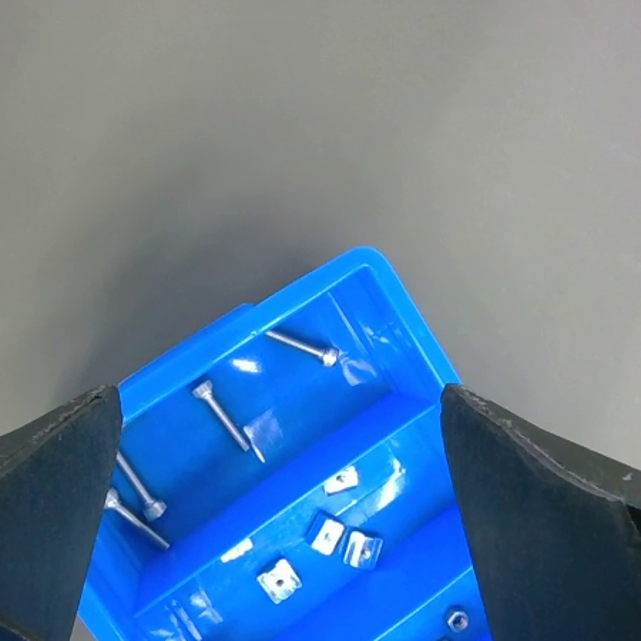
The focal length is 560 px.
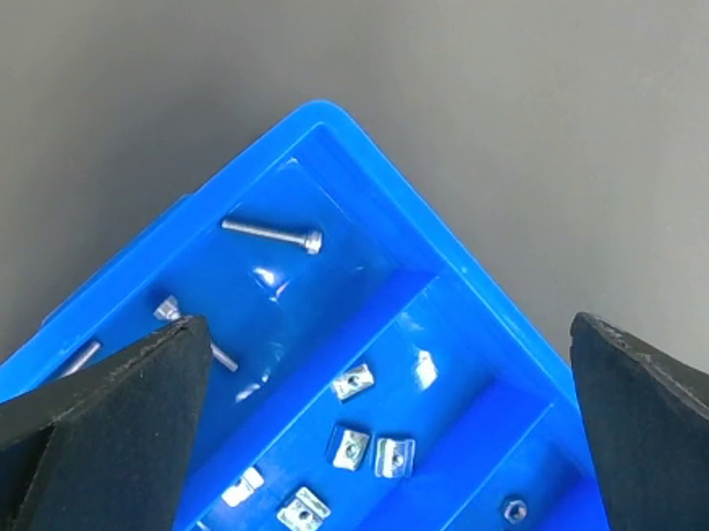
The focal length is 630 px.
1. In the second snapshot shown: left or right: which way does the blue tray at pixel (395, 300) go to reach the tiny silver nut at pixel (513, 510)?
right
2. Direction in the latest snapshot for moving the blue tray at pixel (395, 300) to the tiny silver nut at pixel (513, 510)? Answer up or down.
down
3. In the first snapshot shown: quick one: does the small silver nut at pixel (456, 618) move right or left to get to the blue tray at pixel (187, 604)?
left
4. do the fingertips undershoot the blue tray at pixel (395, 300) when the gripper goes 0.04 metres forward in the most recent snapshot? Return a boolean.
True
